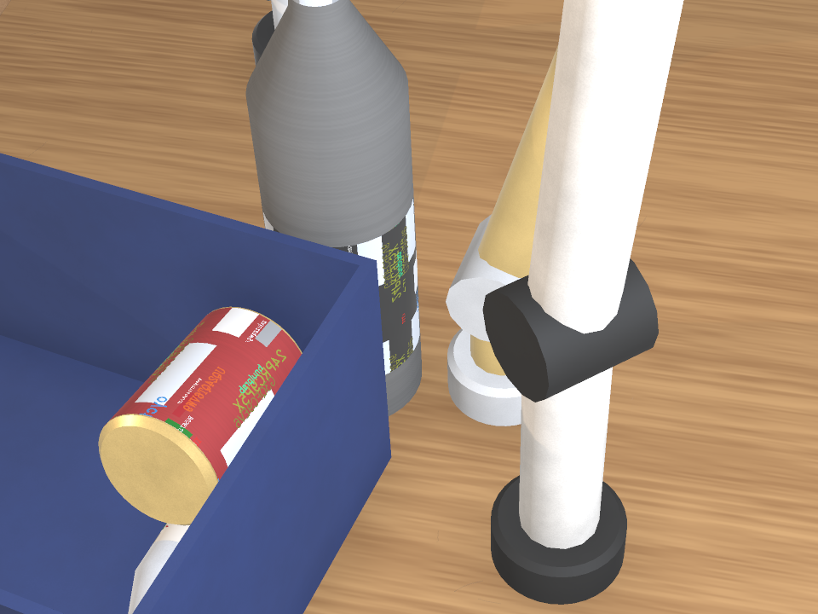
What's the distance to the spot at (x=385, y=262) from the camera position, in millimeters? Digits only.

866

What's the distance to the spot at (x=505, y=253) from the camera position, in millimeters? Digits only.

857

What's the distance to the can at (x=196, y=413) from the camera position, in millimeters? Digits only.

785

